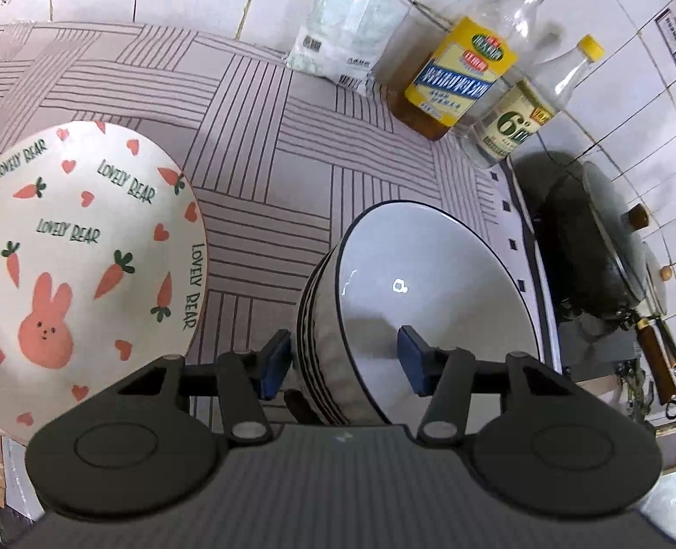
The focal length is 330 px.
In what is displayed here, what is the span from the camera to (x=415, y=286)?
0.548 feet

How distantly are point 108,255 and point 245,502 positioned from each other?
0.581ft

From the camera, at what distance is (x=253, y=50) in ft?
1.027

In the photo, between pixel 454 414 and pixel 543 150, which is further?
pixel 543 150

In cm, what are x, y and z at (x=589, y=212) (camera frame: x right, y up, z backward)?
(35.2, 8.3, -35.1)

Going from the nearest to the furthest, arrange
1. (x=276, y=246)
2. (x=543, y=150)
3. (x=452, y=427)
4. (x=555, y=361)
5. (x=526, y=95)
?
(x=452, y=427) < (x=276, y=246) < (x=526, y=95) < (x=555, y=361) < (x=543, y=150)

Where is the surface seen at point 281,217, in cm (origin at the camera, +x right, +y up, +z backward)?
(-4.4, 4.4, -25.1)

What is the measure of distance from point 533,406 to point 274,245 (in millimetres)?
208

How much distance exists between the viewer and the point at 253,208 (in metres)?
0.244

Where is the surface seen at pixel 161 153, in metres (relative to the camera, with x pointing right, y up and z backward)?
(-0.109, 0.074, -0.171)

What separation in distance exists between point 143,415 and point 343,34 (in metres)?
0.353

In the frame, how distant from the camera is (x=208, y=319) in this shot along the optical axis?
0.660 ft

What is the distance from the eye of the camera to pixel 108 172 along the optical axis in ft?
0.553

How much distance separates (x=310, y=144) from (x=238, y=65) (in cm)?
13.5

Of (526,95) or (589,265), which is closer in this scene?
(526,95)

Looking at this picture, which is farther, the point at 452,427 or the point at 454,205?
the point at 454,205

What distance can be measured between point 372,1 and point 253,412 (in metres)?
0.364

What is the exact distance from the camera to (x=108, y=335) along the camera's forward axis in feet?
0.487

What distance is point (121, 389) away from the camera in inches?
2.78

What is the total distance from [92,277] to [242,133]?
0.585 feet

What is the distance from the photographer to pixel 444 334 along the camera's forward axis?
0.541 ft

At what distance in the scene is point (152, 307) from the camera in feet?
0.537

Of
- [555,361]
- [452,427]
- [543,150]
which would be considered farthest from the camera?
[543,150]
